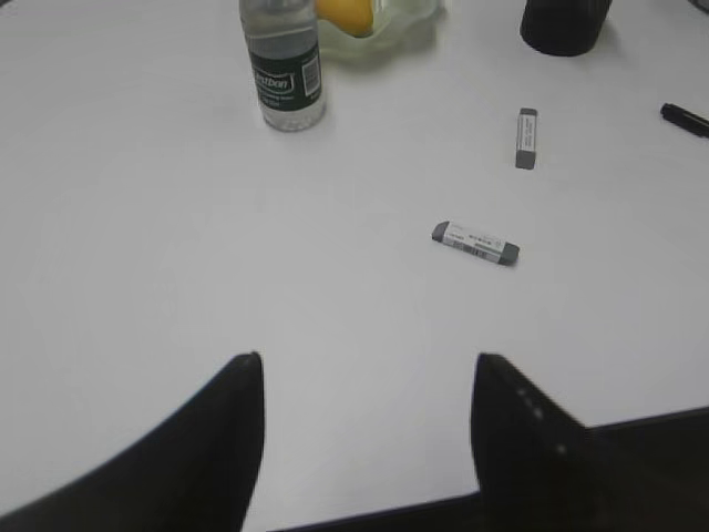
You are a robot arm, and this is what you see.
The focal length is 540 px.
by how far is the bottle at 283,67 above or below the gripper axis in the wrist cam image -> Estimate: 5.3 centimetres up.
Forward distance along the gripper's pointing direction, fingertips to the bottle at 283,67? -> That'd be 35.8 centimetres.
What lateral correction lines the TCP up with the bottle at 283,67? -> Maybe 6.2 centimetres left.
